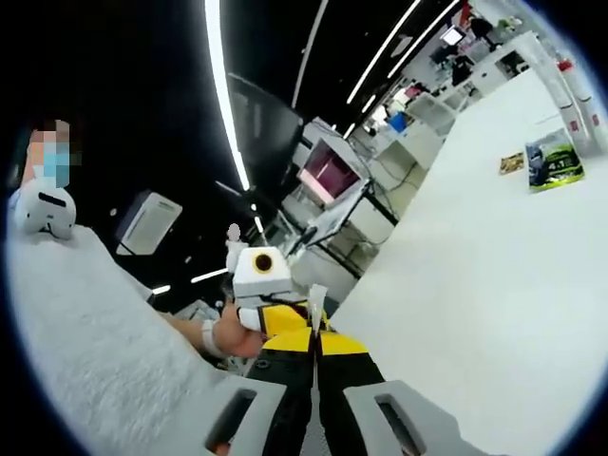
Prompt: Between pixel x=353, y=273 and pixel x=379, y=317, which is further from where the shot was taken?
Response: pixel x=353, y=273

Prompt: Measure the straight-line distance from pixel x=387, y=373 to pixel x=416, y=134. I need it in m. Roughly is fine.
Response: 2.8

Prompt: How much farther from the viewer is pixel x=412, y=96 than pixel x=188, y=113 (m)? Roughly is fine.
Response: 2.1

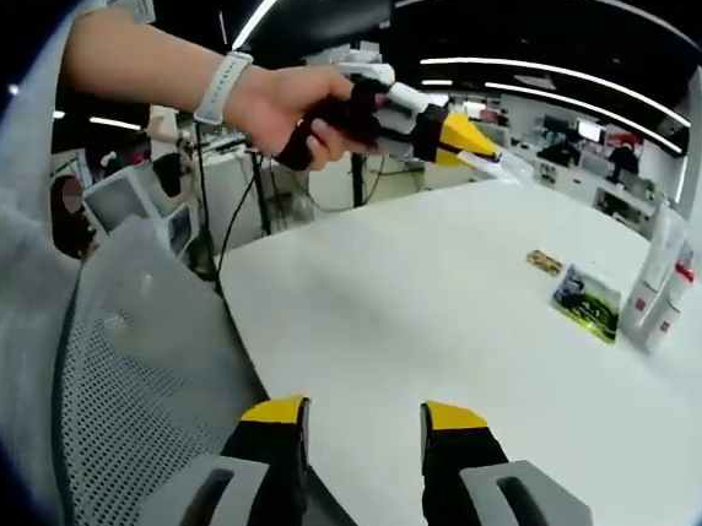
Prompt: Measure the straight-line distance from pixel x=289, y=384 to pixel x=416, y=438. I need it in m. Roughly is fine.
Response: 0.1

Prompt: How much farther from the viewer is pixel x=221, y=259 than pixel x=376, y=299 (m)? Roughly is fine.
Response: 0.1

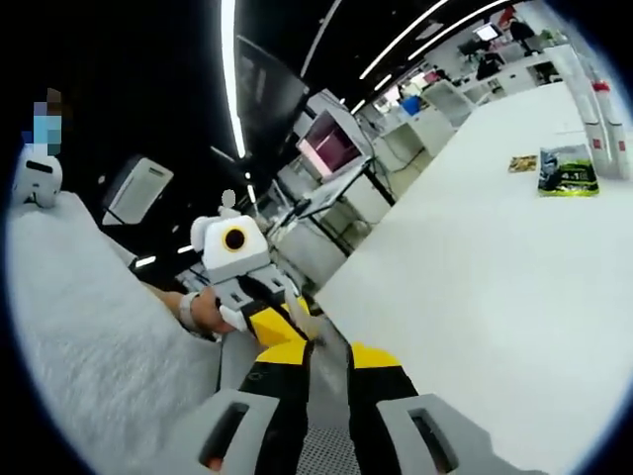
Prompt: Measure the straight-line distance from pixel x=499, y=319 to pixel x=377, y=205. I need it in m. Roughly is fine.
Response: 2.0

Prompt: How much farther from the viewer is pixel x=433, y=98 than pixel x=500, y=245 (m)? Roughly is fine.
Response: 1.2

